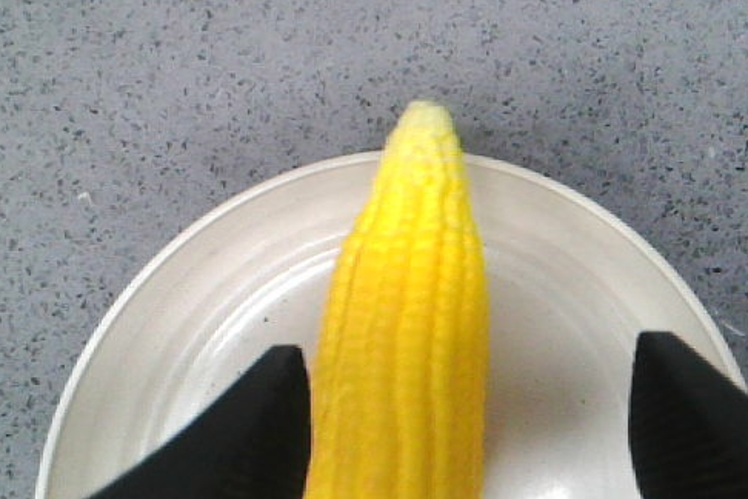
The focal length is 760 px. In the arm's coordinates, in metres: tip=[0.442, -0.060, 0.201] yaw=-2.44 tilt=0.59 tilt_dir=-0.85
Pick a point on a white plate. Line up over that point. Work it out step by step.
White plate: pixel (234, 290)
Going straight down, the gripper lands at: (464, 379)
Error right in the picture ≈ -0.069 m
Error up in the picture ≈ 0.025 m
Picture right, in the arm's axes = (cos(yaw), sin(yaw)) = (cos(-2.44), sin(-2.44)) = (-0.764, -0.645)
Picture up, in the arm's axes = (-sin(yaw), cos(yaw)) = (0.645, -0.764)
Move = error right · picture right + error up · picture up = -0.069 · (-0.764, -0.645) + 0.025 · (0.645, -0.764) = (0.069, 0.025) m
Target = tip + move = (0.442, -0.060) + (0.069, 0.025) = (0.511, -0.035) m
Length of the move = √(0.069² + 0.025²) = 0.073 m
Lined up to begin with (within 0.02 m)? 0.073 ≥ 0.02, so no
